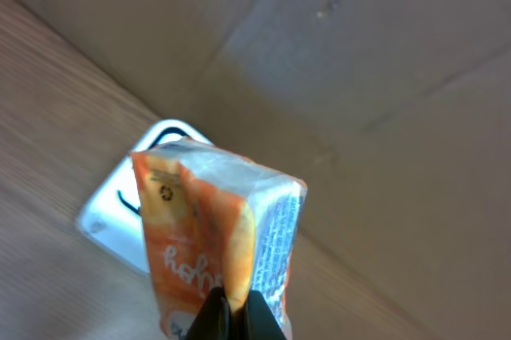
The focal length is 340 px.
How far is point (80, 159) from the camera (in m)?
0.333
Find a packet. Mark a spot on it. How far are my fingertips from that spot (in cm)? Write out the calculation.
Where the fingertips would meet: at (239, 306), depth ≈ 9.5 cm
Packet: at (220, 204), depth ≈ 8.9 cm
Ahead = object depth - fingertip depth = 8.9 - 9.5 = -0.6 cm
Right of the fingertips ≈ -0.5 cm
Down from the fingertips ≈ -2.9 cm
Straight-line distance = sqrt(ahead^2 + right^2 + down^2) = sqrt((-0.6)^2 + (-0.5)^2 + (-2.9)^2) = 3.0 cm
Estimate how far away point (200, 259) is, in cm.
10.3
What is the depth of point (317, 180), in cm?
36.0
